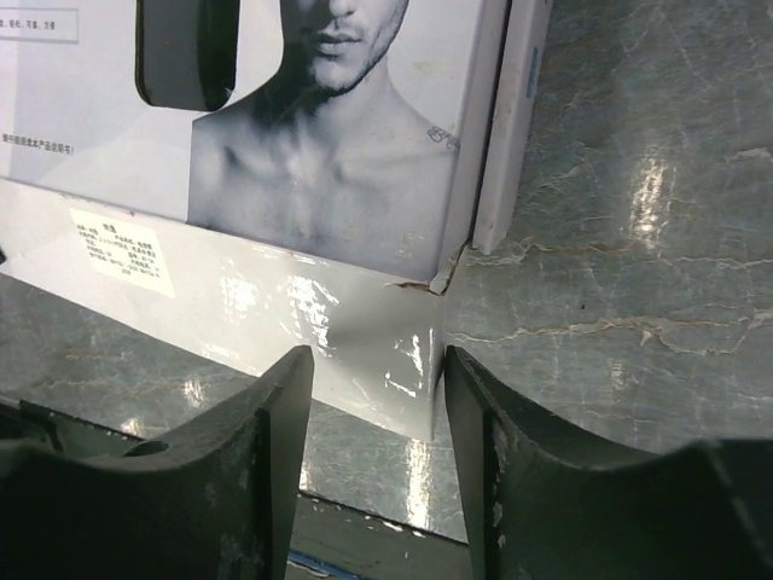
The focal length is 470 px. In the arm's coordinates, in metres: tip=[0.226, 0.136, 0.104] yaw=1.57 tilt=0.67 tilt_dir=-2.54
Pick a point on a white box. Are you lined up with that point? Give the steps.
White box: at (347, 202)
Spot straight below the gripper: (378, 357)
Error right in the image ≈ -0.006 m
Error up in the image ≈ 0.049 m
Image right, in the arm's axes = (cos(yaw), sin(yaw)) = (cos(1.57), sin(1.57)) = (0.001, 1.000)
Image up, in the arm's axes = (-sin(yaw), cos(yaw)) = (-1.000, 0.001)
Move = error right × image right + error up × image up = -0.006 × (0.001, 1.000) + 0.049 × (-1.000, 0.001) = (-0.049, -0.006) m
New position = tip + move = (0.226, 0.136) + (-0.049, -0.006) = (0.177, 0.130) m
Length of the move = √((-0.049)² + (-0.006)²) = 0.049 m
Lined up (within 0.02 m)? 0.049 ≥ 0.02, so no
